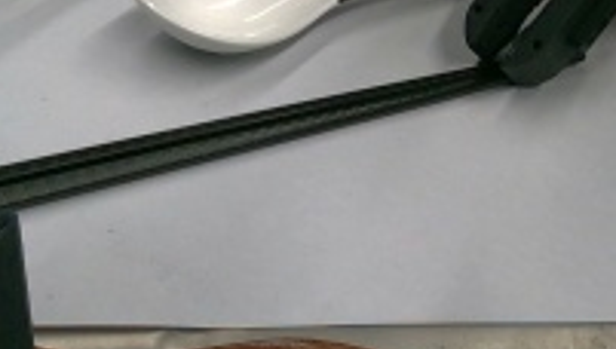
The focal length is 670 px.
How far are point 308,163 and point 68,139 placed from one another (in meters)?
0.07

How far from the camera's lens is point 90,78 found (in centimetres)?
19.4

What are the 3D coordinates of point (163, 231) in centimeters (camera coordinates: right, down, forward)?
(-3.5, 1.4, 16.1)

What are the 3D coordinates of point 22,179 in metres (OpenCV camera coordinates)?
(-0.070, 0.001, 0.162)

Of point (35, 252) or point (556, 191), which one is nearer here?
point (35, 252)

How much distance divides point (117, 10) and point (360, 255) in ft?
0.39

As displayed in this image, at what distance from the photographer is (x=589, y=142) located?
0.689 ft

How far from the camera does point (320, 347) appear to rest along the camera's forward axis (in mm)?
131

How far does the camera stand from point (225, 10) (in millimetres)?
208

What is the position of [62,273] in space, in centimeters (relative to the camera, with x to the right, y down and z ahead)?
(-5.6, 2.3, 14.9)

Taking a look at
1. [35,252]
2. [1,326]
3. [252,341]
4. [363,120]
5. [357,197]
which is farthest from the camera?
[363,120]

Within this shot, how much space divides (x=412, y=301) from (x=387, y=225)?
0.02 metres

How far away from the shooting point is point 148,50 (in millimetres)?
207

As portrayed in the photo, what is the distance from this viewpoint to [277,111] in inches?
7.54

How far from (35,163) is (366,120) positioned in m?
0.09

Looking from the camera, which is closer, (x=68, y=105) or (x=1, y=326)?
(x=1, y=326)

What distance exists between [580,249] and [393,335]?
2.50 inches

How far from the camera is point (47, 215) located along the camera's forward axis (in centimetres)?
15.9

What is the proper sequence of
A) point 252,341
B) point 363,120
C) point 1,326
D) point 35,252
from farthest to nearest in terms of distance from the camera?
point 363,120, point 35,252, point 252,341, point 1,326

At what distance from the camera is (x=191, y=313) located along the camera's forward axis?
14.8 cm

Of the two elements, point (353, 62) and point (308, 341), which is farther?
point (353, 62)

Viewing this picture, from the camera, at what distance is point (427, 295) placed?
6.34 inches

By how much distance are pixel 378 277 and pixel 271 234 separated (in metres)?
0.03
